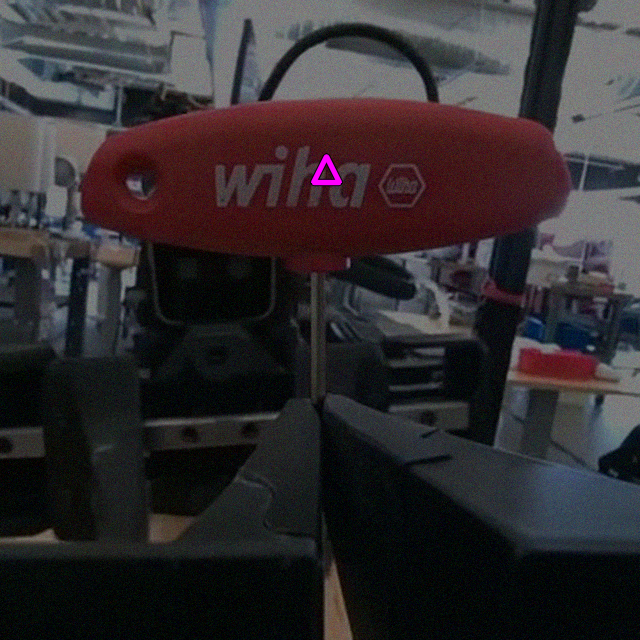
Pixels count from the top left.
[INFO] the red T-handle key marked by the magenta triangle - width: 2.5 cm
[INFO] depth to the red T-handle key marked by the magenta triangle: 9.3 cm
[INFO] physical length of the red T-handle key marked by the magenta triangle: 8.2 cm
